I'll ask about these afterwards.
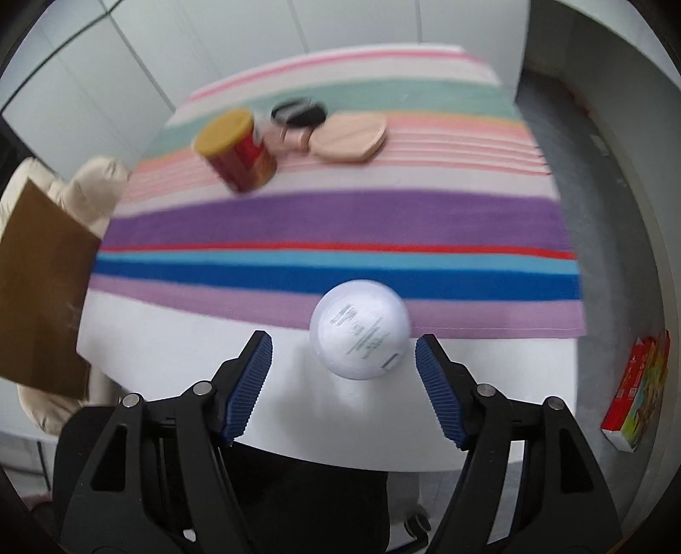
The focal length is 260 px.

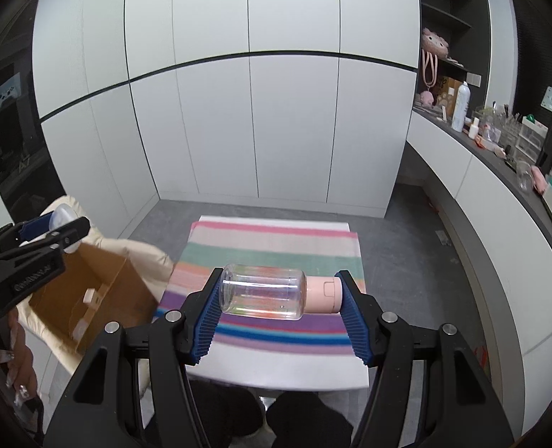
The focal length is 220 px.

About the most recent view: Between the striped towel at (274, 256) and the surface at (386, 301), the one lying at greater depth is the surface at (386, 301).
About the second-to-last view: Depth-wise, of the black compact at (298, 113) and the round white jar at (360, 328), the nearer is the round white jar.
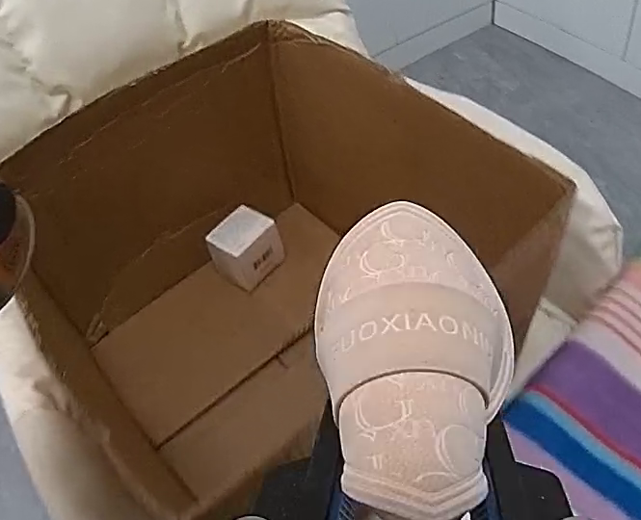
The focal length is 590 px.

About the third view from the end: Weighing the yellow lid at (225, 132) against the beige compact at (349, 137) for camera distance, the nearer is the yellow lid.
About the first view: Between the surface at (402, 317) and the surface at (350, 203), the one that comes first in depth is the surface at (402, 317).
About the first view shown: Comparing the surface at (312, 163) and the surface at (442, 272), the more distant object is the surface at (312, 163).
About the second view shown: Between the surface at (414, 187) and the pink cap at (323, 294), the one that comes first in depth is the pink cap at (323, 294).
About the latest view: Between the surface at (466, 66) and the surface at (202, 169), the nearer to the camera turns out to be the surface at (202, 169).
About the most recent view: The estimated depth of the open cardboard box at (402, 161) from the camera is 0.42 m.
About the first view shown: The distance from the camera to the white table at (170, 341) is 0.19 m.
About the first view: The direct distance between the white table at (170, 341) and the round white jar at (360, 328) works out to 0.17 m.
